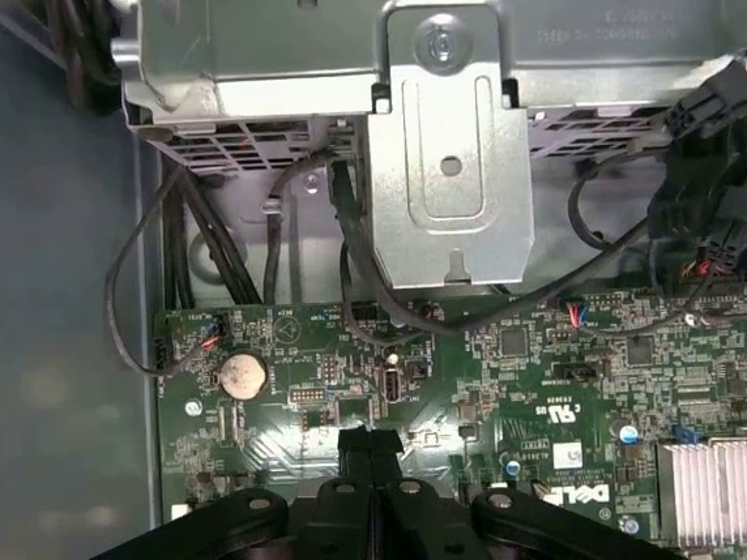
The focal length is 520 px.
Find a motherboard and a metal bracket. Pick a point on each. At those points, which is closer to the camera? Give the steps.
Motherboard: at (634, 432), depth ≈ 23.3 cm
Metal bracket: at (448, 142), depth ≈ 15.6 cm
Comparison: 15.6 < 23.3
Closer: metal bracket
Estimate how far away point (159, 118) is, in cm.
15.7
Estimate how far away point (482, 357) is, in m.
0.238
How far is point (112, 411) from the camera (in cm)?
19.5
